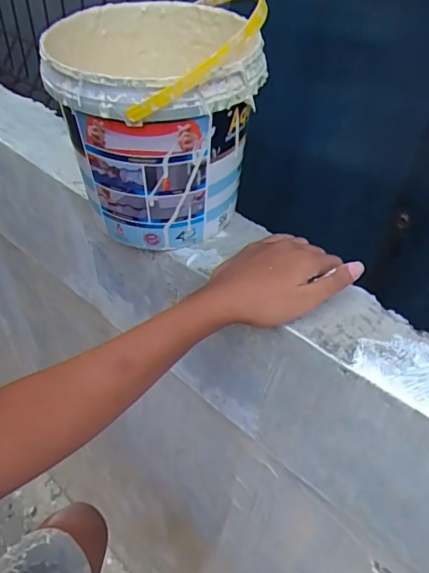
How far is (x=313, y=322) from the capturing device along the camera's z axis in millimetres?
428

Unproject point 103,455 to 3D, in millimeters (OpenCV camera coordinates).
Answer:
(-296, 449, 1229)

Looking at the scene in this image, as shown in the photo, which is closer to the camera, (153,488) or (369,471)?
(369,471)

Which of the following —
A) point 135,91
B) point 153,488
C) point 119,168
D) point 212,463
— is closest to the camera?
point 135,91

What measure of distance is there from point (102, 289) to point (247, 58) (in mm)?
361

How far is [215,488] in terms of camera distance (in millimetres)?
768

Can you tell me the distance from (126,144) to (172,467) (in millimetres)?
658

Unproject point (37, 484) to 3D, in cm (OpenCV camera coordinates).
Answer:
(-74.0, 82.5, 192.9)

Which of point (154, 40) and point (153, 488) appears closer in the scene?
point (154, 40)

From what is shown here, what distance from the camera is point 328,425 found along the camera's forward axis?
450 mm

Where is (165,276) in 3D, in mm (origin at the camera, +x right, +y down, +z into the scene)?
(-54, -11, 505)

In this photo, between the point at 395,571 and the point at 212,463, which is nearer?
the point at 395,571

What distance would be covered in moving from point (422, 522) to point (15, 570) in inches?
18.16

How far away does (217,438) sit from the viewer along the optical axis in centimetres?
65.7

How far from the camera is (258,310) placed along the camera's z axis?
16.04 inches

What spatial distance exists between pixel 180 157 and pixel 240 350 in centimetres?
20.7

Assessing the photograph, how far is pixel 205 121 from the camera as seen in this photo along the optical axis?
0.37m

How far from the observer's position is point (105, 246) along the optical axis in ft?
1.84

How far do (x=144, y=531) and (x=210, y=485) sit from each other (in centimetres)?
61.7

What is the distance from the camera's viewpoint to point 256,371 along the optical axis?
481mm

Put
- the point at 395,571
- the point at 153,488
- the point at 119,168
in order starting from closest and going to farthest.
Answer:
the point at 119,168, the point at 395,571, the point at 153,488

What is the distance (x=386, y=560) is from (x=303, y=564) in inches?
7.89

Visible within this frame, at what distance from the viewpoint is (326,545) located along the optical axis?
0.60m
